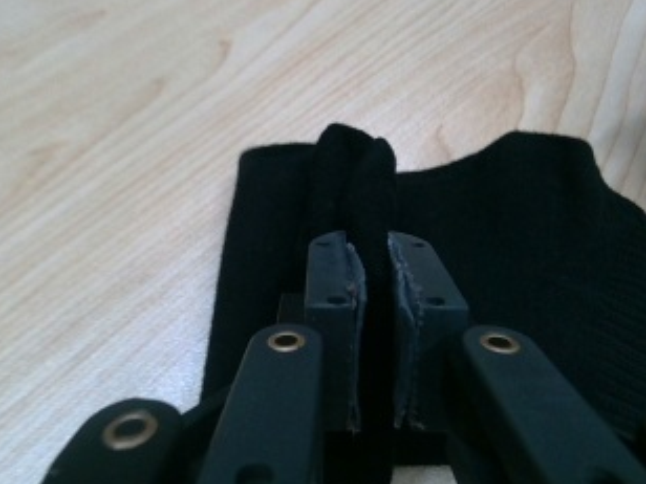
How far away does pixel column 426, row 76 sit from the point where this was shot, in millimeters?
Somewhere near 178 millimeters.
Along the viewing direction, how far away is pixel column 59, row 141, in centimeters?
Its depth is about 15.6 centimeters.
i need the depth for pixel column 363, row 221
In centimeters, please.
Around 10.7 centimeters.
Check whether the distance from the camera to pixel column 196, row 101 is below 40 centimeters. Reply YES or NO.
YES
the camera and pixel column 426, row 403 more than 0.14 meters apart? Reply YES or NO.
NO
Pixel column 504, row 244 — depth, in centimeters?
It's roughly 11.6 centimeters from the lens.
